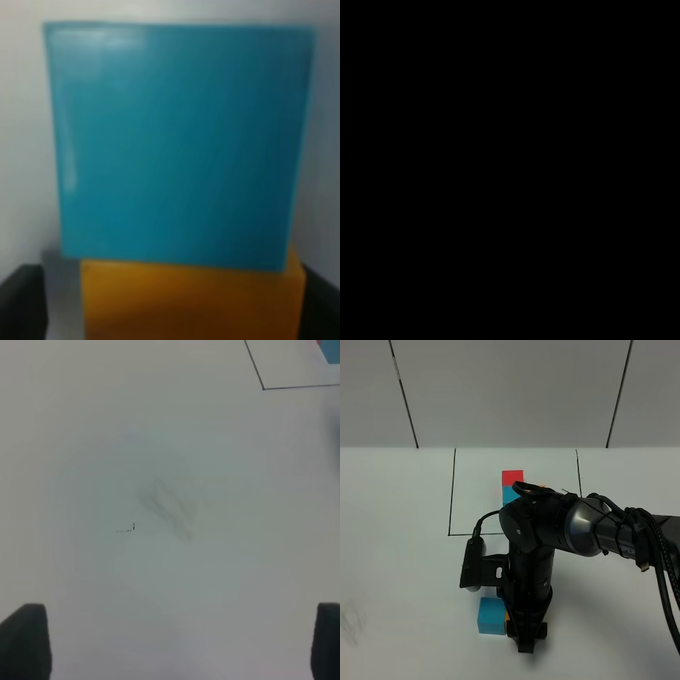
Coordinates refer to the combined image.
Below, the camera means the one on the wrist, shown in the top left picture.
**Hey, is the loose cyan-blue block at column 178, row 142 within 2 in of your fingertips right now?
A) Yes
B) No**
B

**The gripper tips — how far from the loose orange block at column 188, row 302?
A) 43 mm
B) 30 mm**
A

